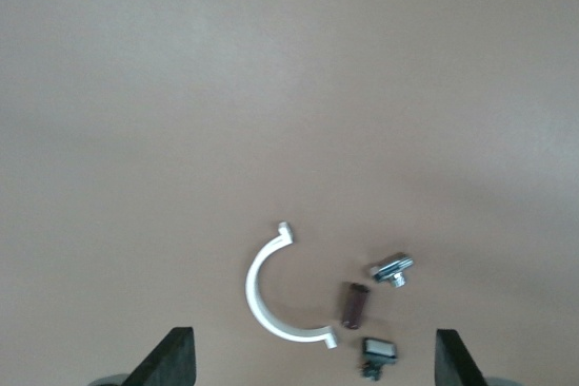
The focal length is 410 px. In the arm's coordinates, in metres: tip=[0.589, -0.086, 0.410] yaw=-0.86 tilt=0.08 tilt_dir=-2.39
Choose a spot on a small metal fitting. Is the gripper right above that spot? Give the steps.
Small metal fitting: pixel (390, 269)
Spot straight below the gripper: (331, 191)
Offset right in the picture ≈ 0.080 m
Offset up in the picture ≈ -0.111 m
Picture right, in the arm's axes = (cos(yaw), sin(yaw)) = (cos(-0.86), sin(-0.86)) = (0.652, -0.758)
Picture up, in the arm's axes = (-sin(yaw), cos(yaw)) = (0.758, 0.652)
Move = offset right × picture right + offset up × picture up = 0.080 × (0.652, -0.758) + (-0.111) × (0.758, 0.652) = (-0.032, -0.133) m
Target = tip + move = (0.589, -0.086) + (-0.032, -0.133) = (0.557, -0.219) m
Distance to move = √((-0.032)² + (-0.133)²) = 0.137 m
Lined up (within 0.02 m)? 0.137 ≥ 0.02, so no
